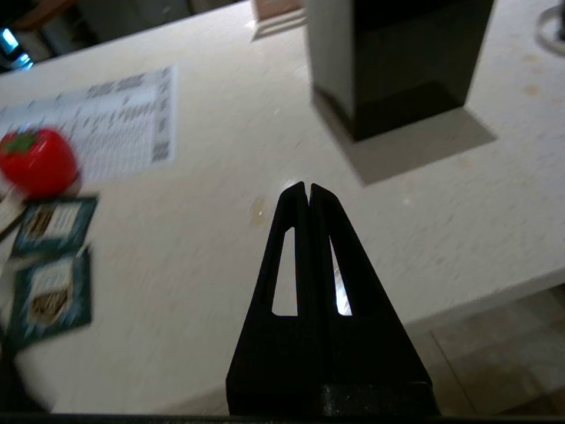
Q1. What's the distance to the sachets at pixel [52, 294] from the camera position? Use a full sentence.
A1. The sachets at pixel [52, 294] lies at roughly 322 millimeters from the camera.

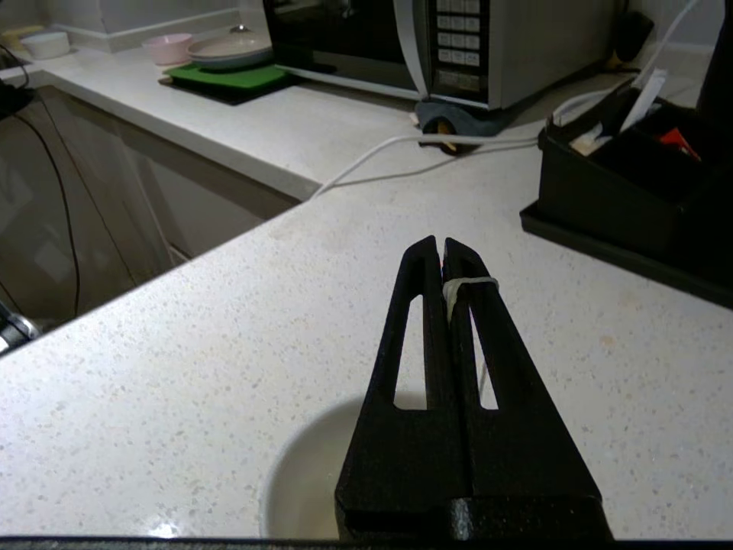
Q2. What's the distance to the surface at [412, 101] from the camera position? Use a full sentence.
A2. The surface at [412, 101] lies at roughly 785 millimeters from the camera.

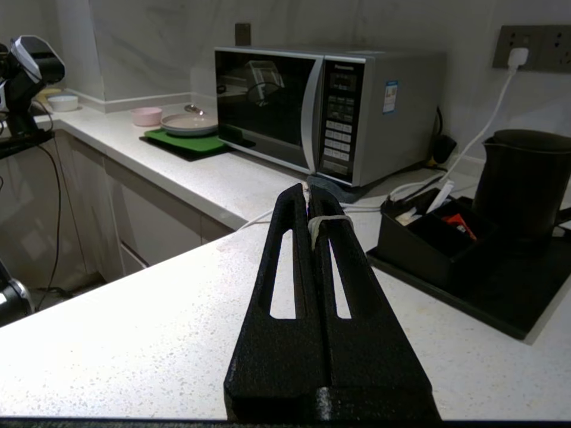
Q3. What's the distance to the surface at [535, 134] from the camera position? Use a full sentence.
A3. The surface at [535, 134] lies at roughly 642 millimeters from the camera.

